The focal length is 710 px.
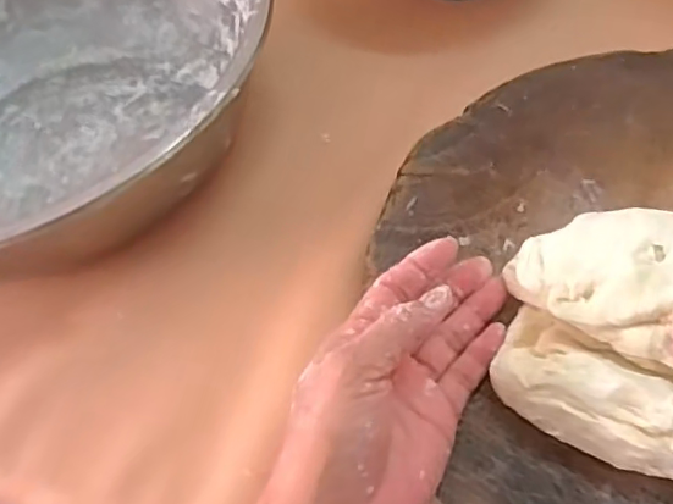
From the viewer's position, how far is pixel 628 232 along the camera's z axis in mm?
299

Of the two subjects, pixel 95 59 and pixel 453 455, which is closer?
pixel 453 455

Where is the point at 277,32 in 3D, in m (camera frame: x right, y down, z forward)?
(-0.045, -0.181, 0.580)

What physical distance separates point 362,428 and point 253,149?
0.273 m

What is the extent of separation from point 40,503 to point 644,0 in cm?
54.0

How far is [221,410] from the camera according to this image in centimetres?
41.9

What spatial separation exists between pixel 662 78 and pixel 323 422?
317 mm

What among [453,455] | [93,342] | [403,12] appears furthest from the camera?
[403,12]

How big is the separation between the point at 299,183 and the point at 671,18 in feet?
1.059

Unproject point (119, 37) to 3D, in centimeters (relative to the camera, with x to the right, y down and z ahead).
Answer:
(-18.0, -18.5, 62.4)

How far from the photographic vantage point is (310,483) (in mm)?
282

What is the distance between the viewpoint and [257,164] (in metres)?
0.503

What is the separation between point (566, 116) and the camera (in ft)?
1.419

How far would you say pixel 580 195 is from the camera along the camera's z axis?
39.6 centimetres

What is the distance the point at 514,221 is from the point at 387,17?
271 millimetres

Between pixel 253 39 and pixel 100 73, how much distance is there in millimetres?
225

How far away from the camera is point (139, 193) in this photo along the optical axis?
0.421 meters

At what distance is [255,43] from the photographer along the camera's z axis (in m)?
0.441

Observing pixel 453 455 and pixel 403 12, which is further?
pixel 403 12

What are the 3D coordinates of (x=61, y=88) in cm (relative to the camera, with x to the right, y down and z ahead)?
(-22.1, -13.8, 61.7)

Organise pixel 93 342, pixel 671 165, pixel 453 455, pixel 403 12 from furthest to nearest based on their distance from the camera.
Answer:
pixel 403 12
pixel 93 342
pixel 671 165
pixel 453 455

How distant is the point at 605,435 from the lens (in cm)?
28.9

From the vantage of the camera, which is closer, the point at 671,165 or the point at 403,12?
the point at 671,165
